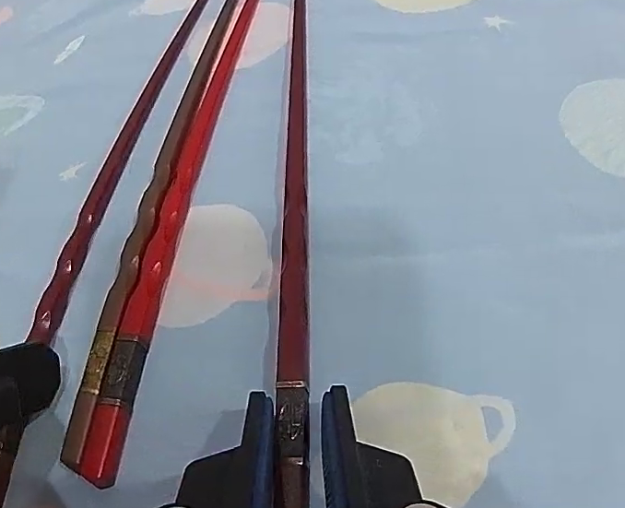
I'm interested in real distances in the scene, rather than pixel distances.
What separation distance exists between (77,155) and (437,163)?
0.431 ft

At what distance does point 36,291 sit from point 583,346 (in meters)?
0.16

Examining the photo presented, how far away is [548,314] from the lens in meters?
0.13

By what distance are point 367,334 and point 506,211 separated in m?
0.05

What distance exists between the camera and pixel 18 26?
0.29m

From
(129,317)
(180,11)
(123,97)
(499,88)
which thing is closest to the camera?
(129,317)

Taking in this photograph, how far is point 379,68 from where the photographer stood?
0.638ft

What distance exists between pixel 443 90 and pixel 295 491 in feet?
0.44

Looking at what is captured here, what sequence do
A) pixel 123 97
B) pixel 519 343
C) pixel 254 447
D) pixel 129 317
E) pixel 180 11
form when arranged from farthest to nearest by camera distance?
pixel 180 11
pixel 123 97
pixel 129 317
pixel 519 343
pixel 254 447

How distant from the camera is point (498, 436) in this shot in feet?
0.38

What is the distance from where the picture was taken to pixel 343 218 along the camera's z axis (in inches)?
6.29

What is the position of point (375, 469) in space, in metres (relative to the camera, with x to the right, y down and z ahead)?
(0.011, 0.037, 0.092)

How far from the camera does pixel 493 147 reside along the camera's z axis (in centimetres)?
16.4

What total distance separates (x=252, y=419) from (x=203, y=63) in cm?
15.5

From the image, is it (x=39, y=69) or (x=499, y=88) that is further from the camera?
(x=39, y=69)

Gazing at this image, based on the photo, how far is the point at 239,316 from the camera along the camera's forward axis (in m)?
0.15

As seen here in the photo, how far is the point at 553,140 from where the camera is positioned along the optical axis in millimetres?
161

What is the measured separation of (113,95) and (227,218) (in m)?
0.09

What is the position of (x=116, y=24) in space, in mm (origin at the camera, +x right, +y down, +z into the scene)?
(-97, -115, 257)

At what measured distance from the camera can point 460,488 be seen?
0.370ft

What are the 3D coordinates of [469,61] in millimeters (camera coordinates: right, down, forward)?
(55, -68, 188)

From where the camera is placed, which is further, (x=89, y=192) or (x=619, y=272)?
(x=89, y=192)
